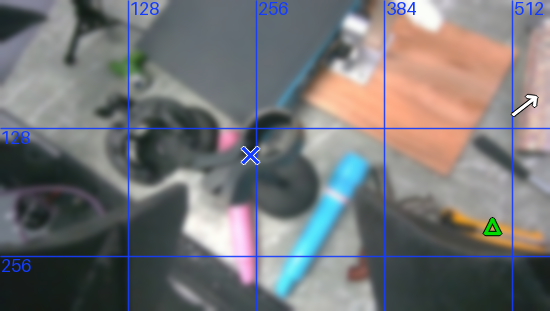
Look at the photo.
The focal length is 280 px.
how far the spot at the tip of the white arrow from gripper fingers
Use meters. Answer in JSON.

{"result_m": 0.438}

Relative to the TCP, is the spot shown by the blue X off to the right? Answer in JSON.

{"result": false}

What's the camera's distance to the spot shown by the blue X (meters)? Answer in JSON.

{"result_m": 0.247}

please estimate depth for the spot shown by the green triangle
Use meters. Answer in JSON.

{"result_m": 0.383}

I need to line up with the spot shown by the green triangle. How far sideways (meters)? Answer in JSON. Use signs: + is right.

{"right_m": 0.299}

